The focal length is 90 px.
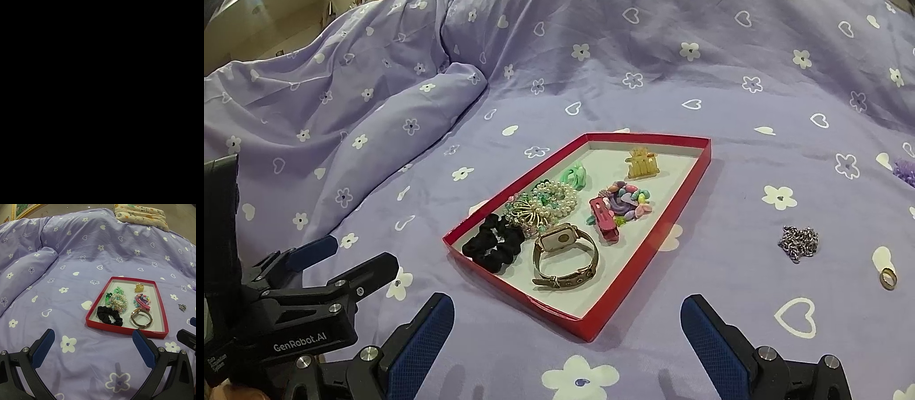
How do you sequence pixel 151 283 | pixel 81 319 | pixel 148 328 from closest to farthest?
pixel 148 328 < pixel 81 319 < pixel 151 283

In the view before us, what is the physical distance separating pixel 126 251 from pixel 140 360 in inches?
22.98

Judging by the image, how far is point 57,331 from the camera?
217 mm

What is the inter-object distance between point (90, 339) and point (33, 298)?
1.032ft

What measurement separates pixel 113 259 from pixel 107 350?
1.687 feet

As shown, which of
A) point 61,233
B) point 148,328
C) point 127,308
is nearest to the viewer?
point 148,328

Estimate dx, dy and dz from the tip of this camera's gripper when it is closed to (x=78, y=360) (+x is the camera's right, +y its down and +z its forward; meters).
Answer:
(-0.033, 0.086, 0.032)

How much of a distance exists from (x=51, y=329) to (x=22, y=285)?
0.459 meters

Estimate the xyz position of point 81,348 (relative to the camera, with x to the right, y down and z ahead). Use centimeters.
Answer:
(-3.6, 10.3, 18.5)

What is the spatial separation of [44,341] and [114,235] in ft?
2.108

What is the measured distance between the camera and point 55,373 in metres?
0.137

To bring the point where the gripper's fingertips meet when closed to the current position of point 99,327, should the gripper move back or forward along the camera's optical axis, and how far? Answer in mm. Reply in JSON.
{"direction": "forward", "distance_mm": 96}

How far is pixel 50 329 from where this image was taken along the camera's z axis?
9.8 centimetres

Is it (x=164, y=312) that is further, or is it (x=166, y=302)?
(x=166, y=302)

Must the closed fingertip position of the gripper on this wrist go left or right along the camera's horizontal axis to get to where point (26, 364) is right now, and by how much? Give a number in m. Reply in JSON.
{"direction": "left", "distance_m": 0.047}

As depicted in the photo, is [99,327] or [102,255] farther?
[102,255]

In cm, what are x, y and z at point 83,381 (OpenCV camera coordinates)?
(-2.6, 14.8, 12.6)

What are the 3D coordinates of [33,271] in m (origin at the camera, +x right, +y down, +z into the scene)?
(-0.379, -0.185, 0.436)

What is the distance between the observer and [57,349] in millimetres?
180

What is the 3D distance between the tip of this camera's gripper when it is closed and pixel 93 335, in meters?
0.097

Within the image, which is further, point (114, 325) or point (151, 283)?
point (151, 283)

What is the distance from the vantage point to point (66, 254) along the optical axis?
60.0cm

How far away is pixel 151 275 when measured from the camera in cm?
44.1

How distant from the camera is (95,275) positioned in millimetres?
472

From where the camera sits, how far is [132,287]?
39.0 cm

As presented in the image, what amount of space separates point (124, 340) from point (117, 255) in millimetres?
520

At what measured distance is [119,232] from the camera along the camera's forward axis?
470 millimetres
